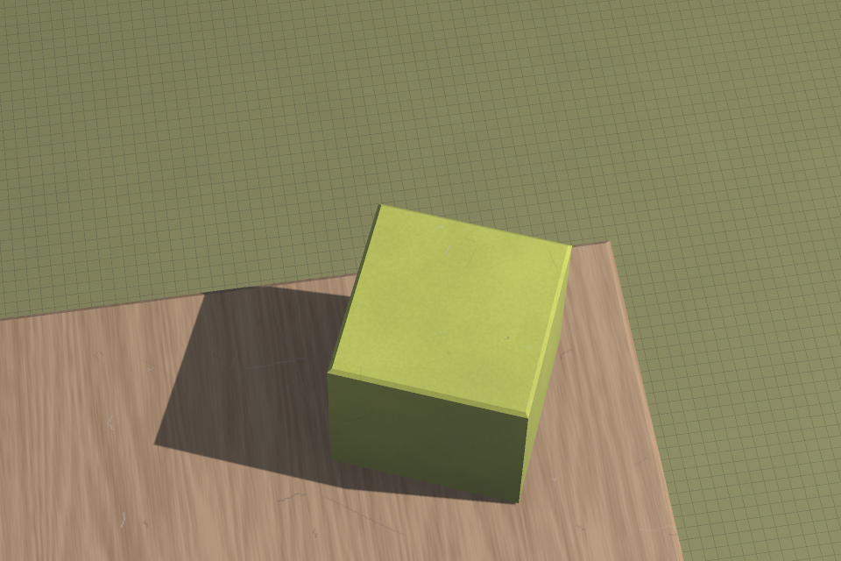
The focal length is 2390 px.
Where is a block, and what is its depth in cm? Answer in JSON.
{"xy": [447, 351], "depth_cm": 60.9}
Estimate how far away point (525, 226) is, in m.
1.656
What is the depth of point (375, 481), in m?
0.648
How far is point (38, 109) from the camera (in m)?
1.701
